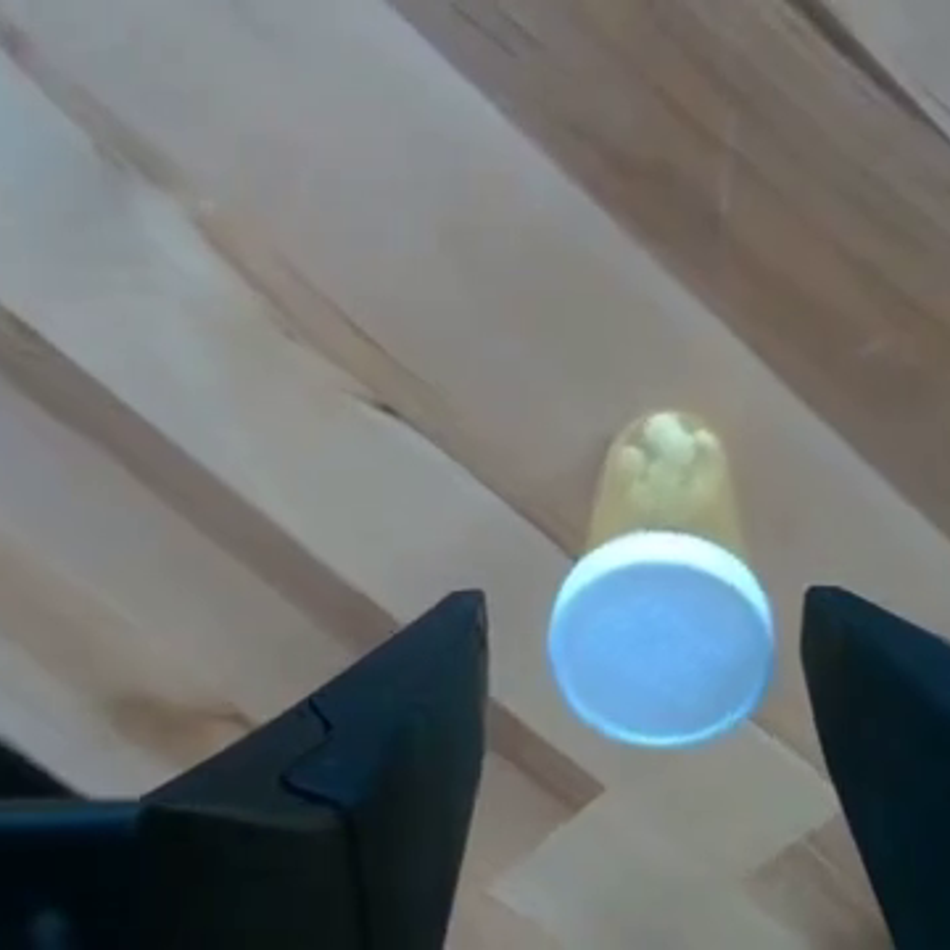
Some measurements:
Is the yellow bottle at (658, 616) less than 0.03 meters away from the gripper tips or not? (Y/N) Y
